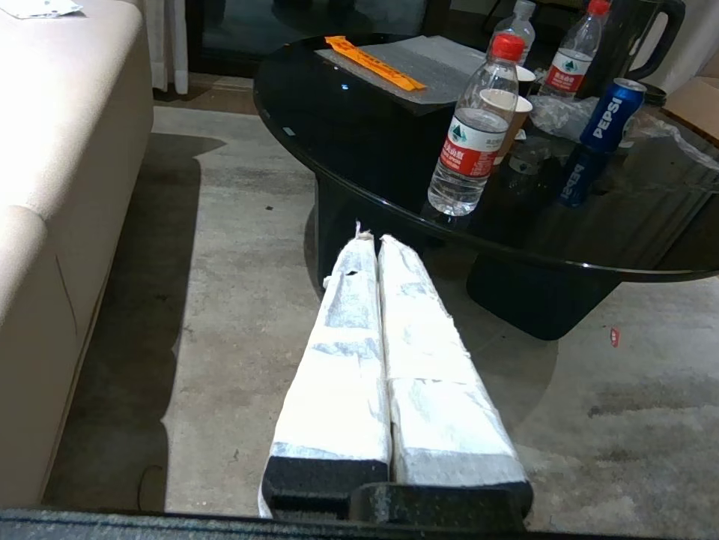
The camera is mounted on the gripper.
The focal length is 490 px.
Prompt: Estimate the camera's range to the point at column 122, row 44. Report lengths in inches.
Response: 35.0

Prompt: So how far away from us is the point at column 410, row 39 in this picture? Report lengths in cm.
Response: 120.9

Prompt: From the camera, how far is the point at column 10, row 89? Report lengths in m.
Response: 0.670

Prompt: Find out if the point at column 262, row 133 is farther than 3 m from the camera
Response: No

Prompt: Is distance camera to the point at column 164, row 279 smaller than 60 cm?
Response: No

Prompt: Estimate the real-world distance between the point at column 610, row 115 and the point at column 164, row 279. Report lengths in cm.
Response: 91.0

